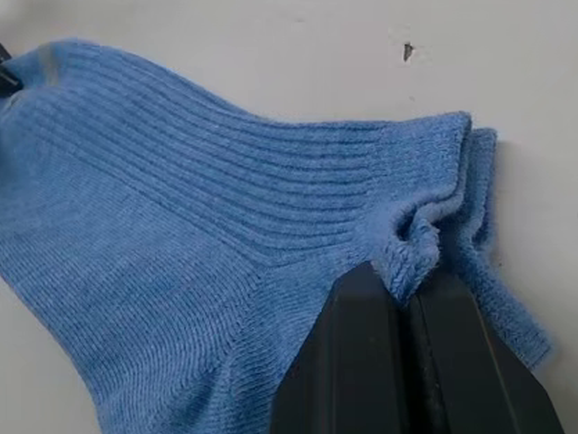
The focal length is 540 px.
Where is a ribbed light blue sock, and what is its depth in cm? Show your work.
Pixel: (175, 230)
Opposite edges: (58, 340), (409, 122)
Size in the image = sqrt((409 - 58)^2 + (340 - 122)^2) = 413 px
Actual size: about 9.8 cm
Depth = focal length * actual size / size in the image = 540 * 9.8 / 413 = 12.8 cm
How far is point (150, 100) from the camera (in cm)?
16.1
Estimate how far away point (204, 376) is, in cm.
10.3
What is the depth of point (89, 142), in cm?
16.6
